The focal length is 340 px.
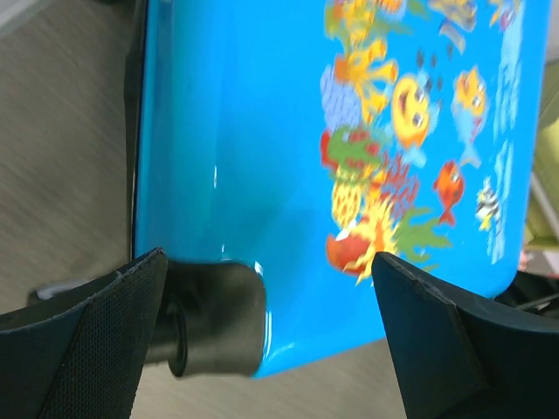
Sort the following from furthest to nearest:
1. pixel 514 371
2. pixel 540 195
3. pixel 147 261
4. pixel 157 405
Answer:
1. pixel 540 195
2. pixel 157 405
3. pixel 147 261
4. pixel 514 371

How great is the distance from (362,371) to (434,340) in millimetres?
483

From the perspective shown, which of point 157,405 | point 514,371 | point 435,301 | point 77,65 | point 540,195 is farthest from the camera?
point 540,195

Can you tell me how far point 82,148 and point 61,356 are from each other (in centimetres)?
31.2

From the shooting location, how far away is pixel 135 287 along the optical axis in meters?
0.112

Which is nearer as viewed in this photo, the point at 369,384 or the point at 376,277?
the point at 376,277

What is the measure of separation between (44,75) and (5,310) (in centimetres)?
21.7

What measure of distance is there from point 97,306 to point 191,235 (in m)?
0.082

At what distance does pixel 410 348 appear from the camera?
108 millimetres

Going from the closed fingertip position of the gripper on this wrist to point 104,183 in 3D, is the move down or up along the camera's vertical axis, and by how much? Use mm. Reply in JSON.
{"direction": "up", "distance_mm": 46}

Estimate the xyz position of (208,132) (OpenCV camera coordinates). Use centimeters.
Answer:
(-3.5, -3.8, 16.7)

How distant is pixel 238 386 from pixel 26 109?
1.219ft

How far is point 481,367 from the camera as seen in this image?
2.84 inches

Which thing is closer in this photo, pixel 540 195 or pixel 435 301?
pixel 435 301

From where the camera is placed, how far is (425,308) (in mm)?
98

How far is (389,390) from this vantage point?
55.1cm

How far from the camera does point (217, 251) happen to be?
0.561 feet

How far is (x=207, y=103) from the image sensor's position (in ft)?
0.545

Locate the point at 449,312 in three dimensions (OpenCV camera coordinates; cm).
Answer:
(4.2, 2.5, 8.5)

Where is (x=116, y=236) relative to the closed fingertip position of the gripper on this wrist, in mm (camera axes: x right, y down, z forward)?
(-164, 8, 199)

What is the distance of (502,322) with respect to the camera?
6.8 centimetres

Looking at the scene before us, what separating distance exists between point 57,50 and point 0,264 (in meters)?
0.204

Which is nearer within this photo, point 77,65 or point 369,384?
point 77,65

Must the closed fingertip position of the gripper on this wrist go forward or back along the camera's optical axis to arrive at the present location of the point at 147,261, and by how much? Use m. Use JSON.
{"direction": "back", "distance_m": 0.026}

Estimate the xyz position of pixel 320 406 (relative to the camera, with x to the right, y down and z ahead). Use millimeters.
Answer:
(57, 276, 481)

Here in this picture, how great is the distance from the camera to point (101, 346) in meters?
0.090

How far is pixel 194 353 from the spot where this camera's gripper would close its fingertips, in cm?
6.4
